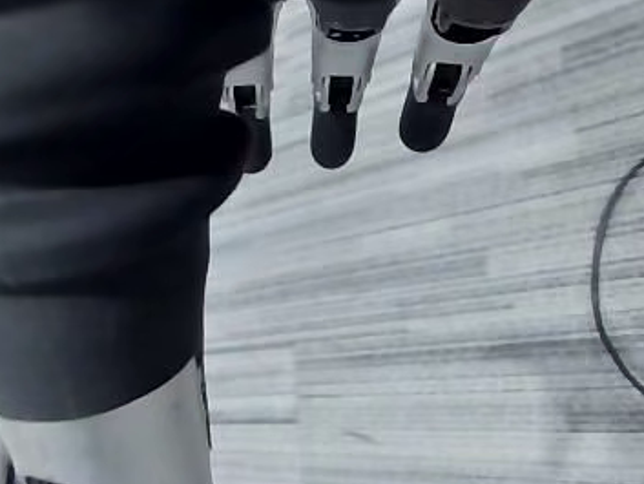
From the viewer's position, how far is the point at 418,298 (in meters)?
0.674

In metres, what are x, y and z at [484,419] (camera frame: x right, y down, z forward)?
(0.171, 0.190, 0.609)

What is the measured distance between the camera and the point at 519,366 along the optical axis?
606 mm

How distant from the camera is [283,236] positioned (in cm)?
78.9

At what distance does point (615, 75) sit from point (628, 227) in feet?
0.538

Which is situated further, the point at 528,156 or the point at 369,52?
the point at 528,156

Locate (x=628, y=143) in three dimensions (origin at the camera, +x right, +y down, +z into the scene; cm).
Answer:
(30.6, -9.8, 60.9)

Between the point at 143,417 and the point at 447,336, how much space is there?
615 millimetres

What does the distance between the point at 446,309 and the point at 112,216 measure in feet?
2.073

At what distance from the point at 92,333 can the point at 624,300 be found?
0.613 meters

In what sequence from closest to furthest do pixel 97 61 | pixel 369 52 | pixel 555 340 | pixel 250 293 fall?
pixel 97 61 < pixel 369 52 < pixel 555 340 < pixel 250 293

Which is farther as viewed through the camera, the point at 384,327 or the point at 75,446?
the point at 384,327

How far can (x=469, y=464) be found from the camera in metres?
0.603

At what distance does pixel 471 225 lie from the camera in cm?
66.7

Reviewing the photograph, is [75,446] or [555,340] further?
[555,340]

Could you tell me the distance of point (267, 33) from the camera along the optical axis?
0.064 m

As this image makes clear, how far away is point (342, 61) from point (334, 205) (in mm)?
608

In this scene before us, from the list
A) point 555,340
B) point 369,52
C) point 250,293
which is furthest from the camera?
point 250,293

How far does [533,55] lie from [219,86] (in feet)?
2.290

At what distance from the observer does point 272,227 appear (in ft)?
2.631

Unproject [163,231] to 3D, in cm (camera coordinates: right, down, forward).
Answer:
(-1.6, -0.1, 5.4)

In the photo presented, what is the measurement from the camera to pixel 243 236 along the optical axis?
0.822m

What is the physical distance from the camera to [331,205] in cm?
76.4
